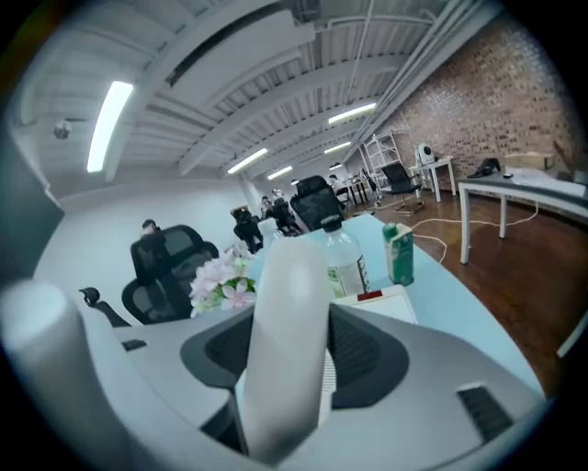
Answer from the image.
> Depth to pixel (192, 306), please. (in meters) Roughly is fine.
About 0.46 meters
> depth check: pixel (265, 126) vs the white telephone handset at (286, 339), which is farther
Pixel (265, 126)
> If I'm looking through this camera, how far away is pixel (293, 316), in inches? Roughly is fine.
About 3 inches
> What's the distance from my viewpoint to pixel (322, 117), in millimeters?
About 2974 millimeters
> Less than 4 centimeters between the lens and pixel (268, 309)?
No
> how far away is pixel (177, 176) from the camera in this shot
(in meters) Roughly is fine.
About 2.51 meters
